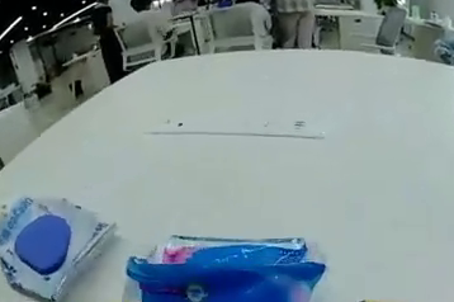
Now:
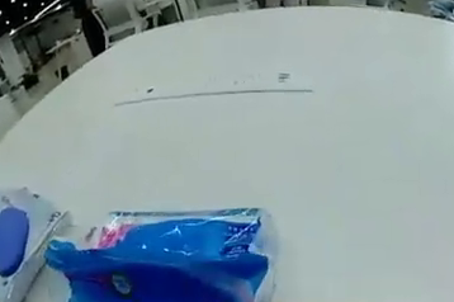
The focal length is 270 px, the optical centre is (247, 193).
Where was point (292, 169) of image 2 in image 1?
[306, 203]
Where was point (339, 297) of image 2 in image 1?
[340, 299]
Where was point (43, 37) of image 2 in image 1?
[59, 48]
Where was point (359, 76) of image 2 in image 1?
[364, 125]
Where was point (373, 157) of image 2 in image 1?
[371, 197]
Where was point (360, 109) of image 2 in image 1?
[363, 156]
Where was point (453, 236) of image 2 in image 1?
[430, 259]
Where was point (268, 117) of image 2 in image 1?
[287, 159]
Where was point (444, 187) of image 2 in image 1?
[426, 221]
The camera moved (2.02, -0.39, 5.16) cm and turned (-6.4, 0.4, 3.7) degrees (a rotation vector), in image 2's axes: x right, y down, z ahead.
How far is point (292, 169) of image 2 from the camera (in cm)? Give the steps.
Same point in image 1: (306, 203)
Lens distortion: small
Corrected for the turn = (306, 203) rotated by (6.4, -0.4, -3.7) degrees = (304, 169)
Disparity in x = 304 - 292 = 12 px
Pixels from centre = 304 - 247 = 57 px
Depth = (focal length × move right - pixels from centre × move ahead) / disparity = (270 × 2.02 - 57 × 5.16) / 12 = (545.4 - 294.12) / 12 = 251.28 / 12 = 20.9 cm
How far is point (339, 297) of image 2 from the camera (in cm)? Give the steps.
Same point in image 1: (340, 299)
Lens distortion: too large to triangulate
Depth ≈ 12.9 cm
